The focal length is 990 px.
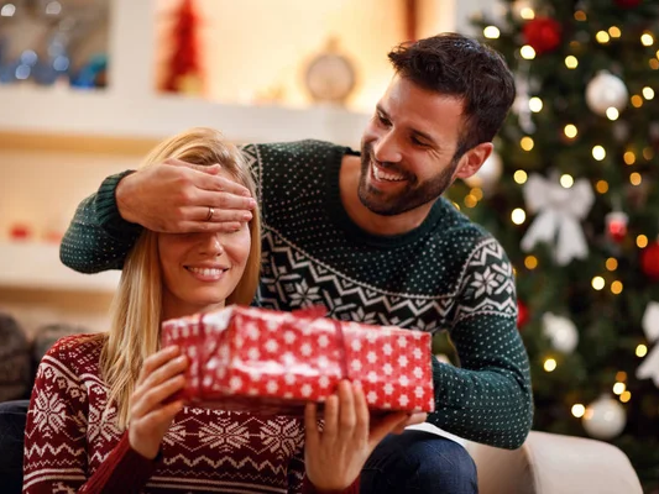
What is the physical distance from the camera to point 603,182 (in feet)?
10.8

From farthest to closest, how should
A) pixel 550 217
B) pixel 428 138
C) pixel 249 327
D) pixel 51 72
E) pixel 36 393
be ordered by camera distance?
pixel 51 72 → pixel 550 217 → pixel 428 138 → pixel 36 393 → pixel 249 327

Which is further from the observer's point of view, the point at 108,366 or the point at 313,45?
the point at 313,45

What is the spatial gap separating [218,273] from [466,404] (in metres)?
0.45

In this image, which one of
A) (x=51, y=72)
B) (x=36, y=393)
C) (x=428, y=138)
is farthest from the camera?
(x=51, y=72)

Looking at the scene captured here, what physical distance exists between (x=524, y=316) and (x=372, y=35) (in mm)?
1851

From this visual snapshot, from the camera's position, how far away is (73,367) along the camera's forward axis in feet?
5.00

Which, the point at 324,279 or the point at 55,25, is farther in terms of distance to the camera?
the point at 55,25

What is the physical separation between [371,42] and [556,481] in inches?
121

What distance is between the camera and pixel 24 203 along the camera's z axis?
14.1 ft

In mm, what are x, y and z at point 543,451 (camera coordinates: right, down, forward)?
(393, 376, 1826)

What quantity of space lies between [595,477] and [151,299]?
0.84m

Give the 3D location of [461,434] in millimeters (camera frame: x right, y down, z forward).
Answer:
(219, 310, 1645)

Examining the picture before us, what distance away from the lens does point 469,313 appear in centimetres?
188

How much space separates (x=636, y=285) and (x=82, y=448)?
2313mm

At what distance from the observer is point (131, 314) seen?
5.06 feet

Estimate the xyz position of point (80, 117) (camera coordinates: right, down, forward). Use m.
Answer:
(-1.00, -0.52, 3.96)

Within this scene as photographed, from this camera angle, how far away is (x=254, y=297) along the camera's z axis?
172 centimetres

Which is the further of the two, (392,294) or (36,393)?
(392,294)

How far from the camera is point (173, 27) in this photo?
425cm

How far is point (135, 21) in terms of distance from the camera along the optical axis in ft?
13.0

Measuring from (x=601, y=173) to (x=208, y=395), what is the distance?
2.43 m

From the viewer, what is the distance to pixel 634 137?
10.9ft
